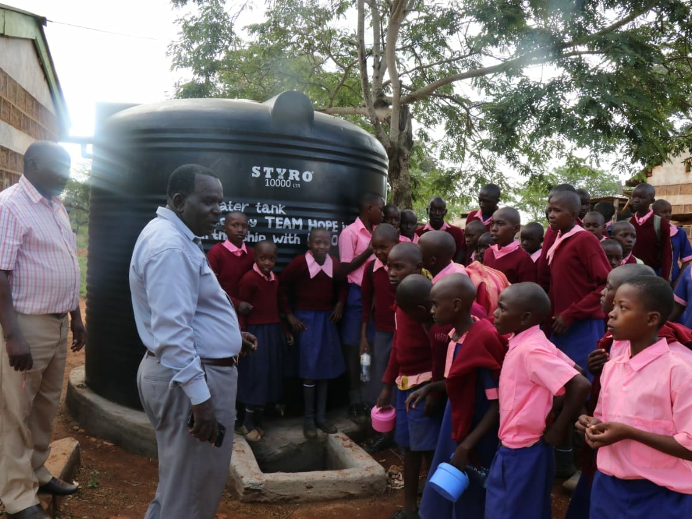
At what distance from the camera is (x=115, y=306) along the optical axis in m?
4.51

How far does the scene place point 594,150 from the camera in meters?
6.45

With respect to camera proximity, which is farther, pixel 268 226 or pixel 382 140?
pixel 382 140

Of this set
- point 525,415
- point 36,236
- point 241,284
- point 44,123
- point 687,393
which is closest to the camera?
point 687,393

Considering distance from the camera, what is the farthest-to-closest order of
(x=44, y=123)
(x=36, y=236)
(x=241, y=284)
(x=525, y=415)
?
(x=44, y=123) > (x=241, y=284) > (x=36, y=236) > (x=525, y=415)

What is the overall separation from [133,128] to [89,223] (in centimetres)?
101

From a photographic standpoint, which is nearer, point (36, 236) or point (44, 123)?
point (36, 236)

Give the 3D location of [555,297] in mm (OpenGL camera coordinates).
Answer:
(1349, -246, -3704)

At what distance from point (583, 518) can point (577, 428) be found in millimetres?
701

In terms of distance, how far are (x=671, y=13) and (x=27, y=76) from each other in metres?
7.95

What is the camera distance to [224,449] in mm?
2329

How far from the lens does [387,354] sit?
4174mm

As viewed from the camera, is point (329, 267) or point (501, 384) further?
point (329, 267)

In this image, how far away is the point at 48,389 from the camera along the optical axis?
123 inches

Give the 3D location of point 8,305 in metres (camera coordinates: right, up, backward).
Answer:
(-1.59, -0.22, -2.78)

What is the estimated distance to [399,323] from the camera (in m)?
3.23

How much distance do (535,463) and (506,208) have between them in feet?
6.54

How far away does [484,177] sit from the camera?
1107 centimetres

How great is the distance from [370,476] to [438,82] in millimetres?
7346

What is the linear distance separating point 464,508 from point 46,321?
2244mm

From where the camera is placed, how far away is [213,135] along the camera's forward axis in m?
4.26

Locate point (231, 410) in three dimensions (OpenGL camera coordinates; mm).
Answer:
(-455, -601, -2325)

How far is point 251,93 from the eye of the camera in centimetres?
1198
